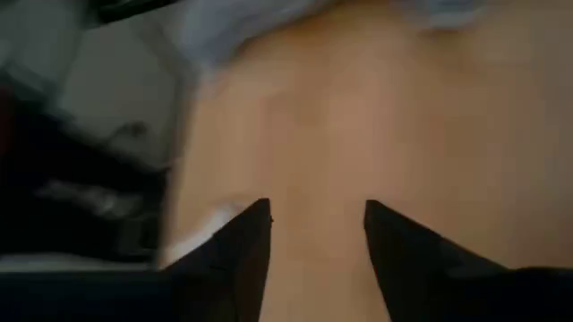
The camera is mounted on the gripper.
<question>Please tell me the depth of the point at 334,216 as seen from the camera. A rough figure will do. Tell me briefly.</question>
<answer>32 cm from the camera.</answer>
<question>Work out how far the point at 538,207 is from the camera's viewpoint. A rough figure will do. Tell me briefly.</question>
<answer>The point at 538,207 sits about 26 cm away.</answer>
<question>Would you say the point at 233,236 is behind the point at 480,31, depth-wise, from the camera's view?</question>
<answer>No.</answer>
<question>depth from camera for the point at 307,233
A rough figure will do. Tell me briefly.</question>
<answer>The camera is 32 cm from the point at 307,233.</answer>
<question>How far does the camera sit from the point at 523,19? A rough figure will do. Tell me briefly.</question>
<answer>Close to 31 cm.</answer>
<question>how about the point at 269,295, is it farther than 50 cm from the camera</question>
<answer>No.</answer>
